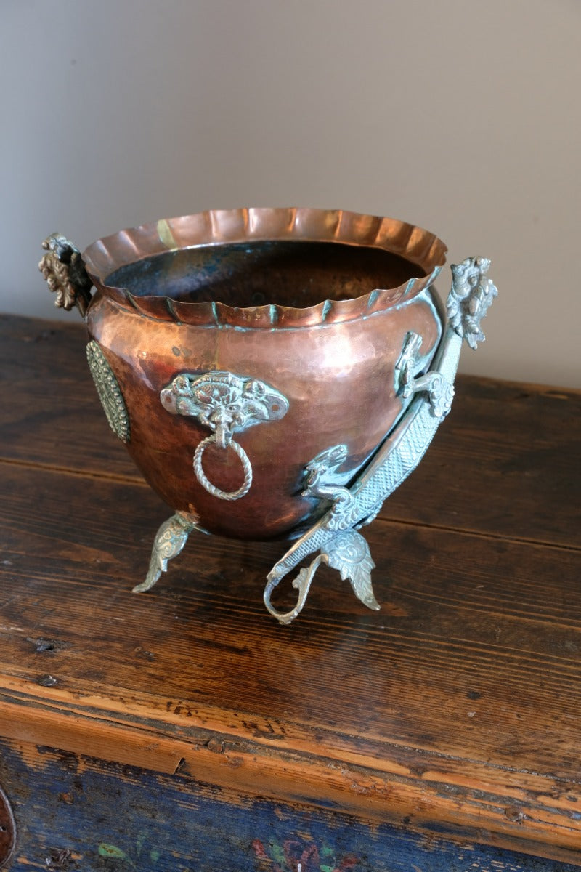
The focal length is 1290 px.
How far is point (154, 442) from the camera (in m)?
0.842
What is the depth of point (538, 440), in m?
1.157
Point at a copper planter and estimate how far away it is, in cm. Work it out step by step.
Position in the image: (271, 369)
Opposite edges: (58, 302), (441, 414)
Apparent size = sqrt((441 - 58)**2 + (414 - 302)**2) = 399 px
Real size ~ 26.0 cm
Distance from the camera = focal length * real size / apparent size = 1290 * 26.0 / 399 = 84.1 cm
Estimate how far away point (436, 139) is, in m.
1.226
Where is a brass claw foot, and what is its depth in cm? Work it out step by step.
Position in the image: (166, 548)
Opposite edges: (139, 593), (184, 517)
Apparent size = sqrt((184 - 139)**2 + (593 - 517)**2) = 88 px
Real size ~ 6.4 cm
Distance from the camera = focal length * real size / apparent size = 1290 * 6.4 / 88 = 93.8 cm
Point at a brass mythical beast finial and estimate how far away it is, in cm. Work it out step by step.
Position in the image: (470, 298)
Opposite edges: (470, 347), (473, 257)
Apparent size = sqrt((473 - 470)**2 + (347 - 257)**2) = 90 px
Real size ~ 6.0 cm
Distance from the camera = focal length * real size / apparent size = 1290 * 6.0 / 90 = 86.0 cm
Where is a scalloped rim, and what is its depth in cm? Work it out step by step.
Position in the image: (263, 231)
Opposite edges: (86, 265), (444, 257)
Apparent size = sqrt((444 - 86)**2 + (265 - 257)**2) = 358 px
Real size ~ 25.9 cm
Distance from the camera = focal length * real size / apparent size = 1290 * 25.9 / 358 = 93.3 cm
